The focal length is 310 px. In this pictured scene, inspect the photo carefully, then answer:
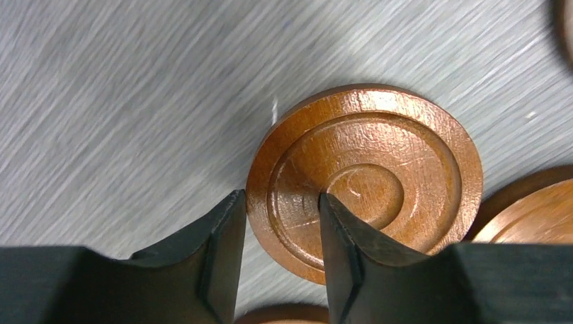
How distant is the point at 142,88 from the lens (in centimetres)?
13.6

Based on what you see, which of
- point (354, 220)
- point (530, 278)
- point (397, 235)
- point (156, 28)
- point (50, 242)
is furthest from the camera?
point (50, 242)

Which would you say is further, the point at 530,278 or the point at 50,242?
the point at 50,242

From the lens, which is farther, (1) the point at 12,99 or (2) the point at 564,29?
(1) the point at 12,99

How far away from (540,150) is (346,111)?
96 mm

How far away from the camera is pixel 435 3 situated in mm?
116

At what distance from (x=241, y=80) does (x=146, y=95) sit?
0.044m

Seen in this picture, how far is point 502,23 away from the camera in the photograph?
0.118 meters

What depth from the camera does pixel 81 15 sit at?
0.123 metres

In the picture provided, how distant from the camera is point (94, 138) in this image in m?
0.147

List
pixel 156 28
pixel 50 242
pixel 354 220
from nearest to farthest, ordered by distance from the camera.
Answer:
pixel 354 220, pixel 156 28, pixel 50 242

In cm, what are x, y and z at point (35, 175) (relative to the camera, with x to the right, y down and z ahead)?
(-13.1, 0.7, 15.8)

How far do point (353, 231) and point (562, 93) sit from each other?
0.379 ft

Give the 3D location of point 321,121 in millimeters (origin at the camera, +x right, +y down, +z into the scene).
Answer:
(14, -17, 127)

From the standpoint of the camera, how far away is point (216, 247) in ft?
0.269

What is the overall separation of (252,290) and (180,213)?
6.7cm

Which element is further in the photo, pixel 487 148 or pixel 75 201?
pixel 75 201

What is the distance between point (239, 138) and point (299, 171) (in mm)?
33

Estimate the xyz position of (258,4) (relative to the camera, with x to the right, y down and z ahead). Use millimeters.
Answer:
(-11, -62, 119)

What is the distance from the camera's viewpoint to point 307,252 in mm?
153

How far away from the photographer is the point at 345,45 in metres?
0.124

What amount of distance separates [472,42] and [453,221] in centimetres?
7.8

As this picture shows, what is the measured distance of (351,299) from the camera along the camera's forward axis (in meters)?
0.071
